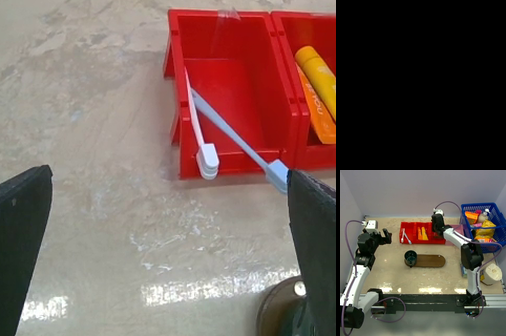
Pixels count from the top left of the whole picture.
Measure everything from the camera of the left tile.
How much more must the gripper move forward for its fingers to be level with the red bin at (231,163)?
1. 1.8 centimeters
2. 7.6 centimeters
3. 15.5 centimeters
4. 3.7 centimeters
3
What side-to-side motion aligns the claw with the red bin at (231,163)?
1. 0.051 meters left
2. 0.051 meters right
2
